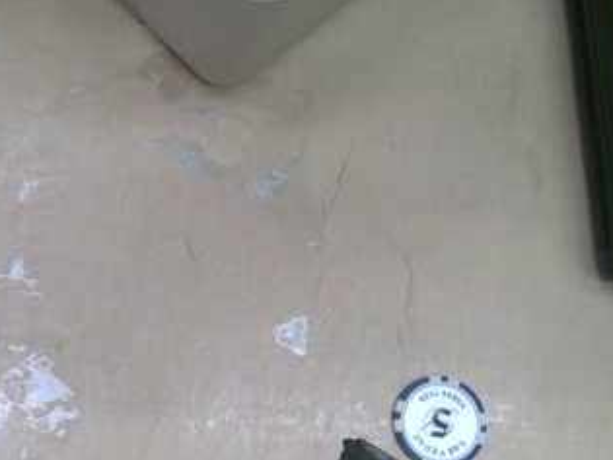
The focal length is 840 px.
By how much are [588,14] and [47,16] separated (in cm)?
24.5

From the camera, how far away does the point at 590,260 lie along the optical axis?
40.8 cm

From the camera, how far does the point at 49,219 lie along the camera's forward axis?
1.176ft

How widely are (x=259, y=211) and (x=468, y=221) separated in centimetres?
9.4

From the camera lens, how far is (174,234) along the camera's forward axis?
369 mm

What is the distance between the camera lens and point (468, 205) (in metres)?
0.40

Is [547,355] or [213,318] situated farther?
[547,355]

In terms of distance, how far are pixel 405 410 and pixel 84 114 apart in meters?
0.19

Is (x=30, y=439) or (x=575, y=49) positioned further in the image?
(x=575, y=49)

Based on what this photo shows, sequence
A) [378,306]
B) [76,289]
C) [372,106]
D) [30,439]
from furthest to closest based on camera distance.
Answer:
[372,106] > [378,306] > [76,289] > [30,439]

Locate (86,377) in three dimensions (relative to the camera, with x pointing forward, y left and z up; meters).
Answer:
(0.343, 0.093, -0.062)

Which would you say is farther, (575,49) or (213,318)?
(575,49)

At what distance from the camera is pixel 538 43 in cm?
43.3

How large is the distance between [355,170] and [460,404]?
0.11 metres

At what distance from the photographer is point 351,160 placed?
0.40 m

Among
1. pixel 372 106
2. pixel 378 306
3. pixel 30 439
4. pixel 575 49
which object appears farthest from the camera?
pixel 575 49

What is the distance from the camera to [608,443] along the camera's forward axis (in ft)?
1.27

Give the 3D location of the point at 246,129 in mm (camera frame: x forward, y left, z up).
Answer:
(390, 29, 45)

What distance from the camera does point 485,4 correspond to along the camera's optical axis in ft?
1.42

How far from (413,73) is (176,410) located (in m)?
0.19

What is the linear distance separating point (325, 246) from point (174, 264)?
0.224 feet

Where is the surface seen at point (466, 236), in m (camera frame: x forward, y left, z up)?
(0.398, -0.068, -0.004)

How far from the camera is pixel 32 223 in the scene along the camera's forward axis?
0.36 meters
